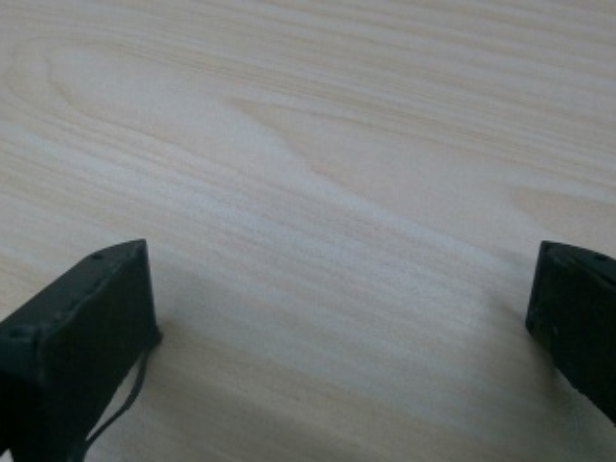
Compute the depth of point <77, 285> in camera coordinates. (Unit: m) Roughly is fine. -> 0.07 m.
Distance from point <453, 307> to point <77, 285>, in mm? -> 83 mm.
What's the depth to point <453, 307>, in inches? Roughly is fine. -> 4 in.
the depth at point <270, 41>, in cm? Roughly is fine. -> 15 cm.
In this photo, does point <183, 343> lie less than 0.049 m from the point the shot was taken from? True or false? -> False.
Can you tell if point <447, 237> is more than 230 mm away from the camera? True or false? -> False.
